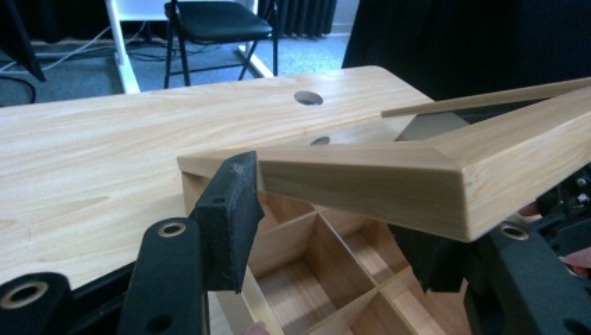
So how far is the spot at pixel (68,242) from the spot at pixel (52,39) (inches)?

From the spot at pixel (68,242) to the spot at pixel (52,39) it is 77.7 inches.

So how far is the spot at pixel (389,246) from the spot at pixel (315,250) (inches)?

From the spot at pixel (389,246) to the spot at pixel (315,250) it is 3.1 inches.

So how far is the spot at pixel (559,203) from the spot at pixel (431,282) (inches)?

From the spot at pixel (559,203) to the spot at pixel (431,282) it is 11.9 inches.

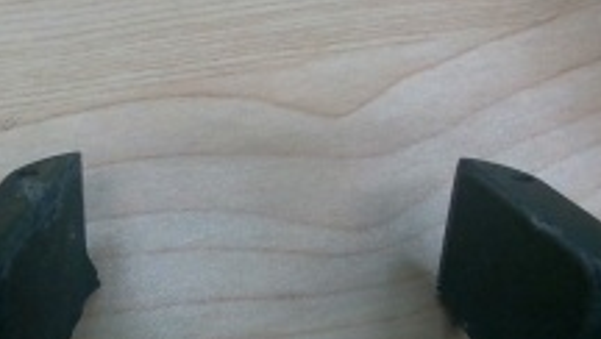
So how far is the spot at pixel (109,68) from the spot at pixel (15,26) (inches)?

From the spot at pixel (109,68) to the spot at pixel (15,26) it is 1.0 inches.

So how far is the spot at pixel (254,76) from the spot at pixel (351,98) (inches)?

From the spot at pixel (254,76) to the spot at pixel (351,98) it is 0.8 inches.

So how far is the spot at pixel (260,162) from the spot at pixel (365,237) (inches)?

From the spot at pixel (260,162) to the spot at pixel (365,237) it is 1.0 inches.

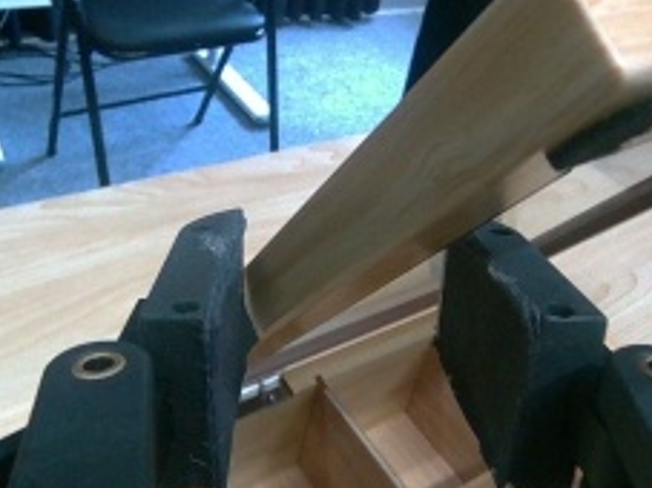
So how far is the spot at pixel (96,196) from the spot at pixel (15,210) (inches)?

From the spot at pixel (96,196) to the spot at pixel (15,210) it is 2.3 inches.

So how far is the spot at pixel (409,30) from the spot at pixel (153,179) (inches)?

From the spot at pixel (409,30) to the spot at pixel (153,179) it is 87.5 inches.

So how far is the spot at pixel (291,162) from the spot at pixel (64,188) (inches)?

From the spot at pixel (291,162) to the spot at pixel (64,188) it is 41.1 inches.

